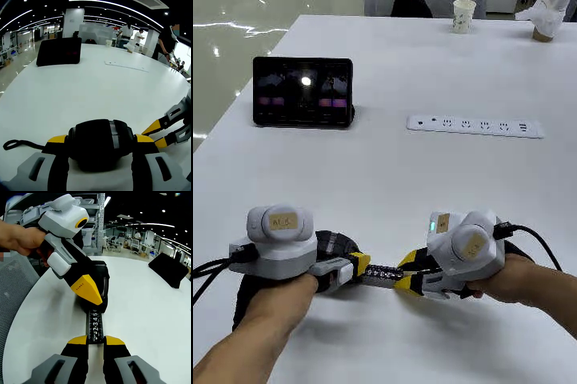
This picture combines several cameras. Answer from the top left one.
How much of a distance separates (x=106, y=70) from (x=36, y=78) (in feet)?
1.002

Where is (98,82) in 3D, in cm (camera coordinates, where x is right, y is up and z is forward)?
(0.9, 4.3, 28.6)

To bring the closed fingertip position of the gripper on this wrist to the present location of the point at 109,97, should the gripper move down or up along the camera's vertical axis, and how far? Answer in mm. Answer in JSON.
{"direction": "up", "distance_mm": 56}

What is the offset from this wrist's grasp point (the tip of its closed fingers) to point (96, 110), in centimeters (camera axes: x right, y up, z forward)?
(-1.1, 2.6, 9.0)

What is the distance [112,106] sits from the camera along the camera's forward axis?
21.6cm

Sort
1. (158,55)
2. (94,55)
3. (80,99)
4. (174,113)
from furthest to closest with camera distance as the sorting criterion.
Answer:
(158,55) > (94,55) > (80,99) > (174,113)

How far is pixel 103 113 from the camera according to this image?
0.650 feet

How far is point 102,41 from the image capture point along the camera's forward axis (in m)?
0.911

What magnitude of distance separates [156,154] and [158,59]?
1.529 metres

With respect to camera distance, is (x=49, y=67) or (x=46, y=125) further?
(x=49, y=67)

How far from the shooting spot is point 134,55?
765 mm

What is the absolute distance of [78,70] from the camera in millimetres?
336

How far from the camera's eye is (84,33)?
0.842m

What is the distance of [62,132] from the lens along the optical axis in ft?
0.487

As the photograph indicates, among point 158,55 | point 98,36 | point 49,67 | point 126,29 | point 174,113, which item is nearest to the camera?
point 174,113

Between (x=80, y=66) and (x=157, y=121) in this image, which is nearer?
(x=157, y=121)

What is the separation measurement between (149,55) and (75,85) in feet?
19.301

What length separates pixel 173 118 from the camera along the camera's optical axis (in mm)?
110

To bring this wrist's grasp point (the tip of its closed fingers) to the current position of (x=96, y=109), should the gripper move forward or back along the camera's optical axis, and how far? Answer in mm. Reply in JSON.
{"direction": "forward", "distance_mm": 92}

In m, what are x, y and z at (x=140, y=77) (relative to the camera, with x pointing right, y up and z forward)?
(0.231, 0.097, 0.378)

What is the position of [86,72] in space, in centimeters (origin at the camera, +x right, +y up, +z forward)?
(-3.5, 9.0, 32.7)

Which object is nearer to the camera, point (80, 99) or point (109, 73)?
point (80, 99)

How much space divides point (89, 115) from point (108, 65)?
12.27 inches

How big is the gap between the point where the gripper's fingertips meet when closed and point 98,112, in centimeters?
8.7

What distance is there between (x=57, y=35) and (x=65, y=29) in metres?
0.887

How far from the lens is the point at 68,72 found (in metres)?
0.315

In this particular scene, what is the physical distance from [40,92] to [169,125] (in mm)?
349
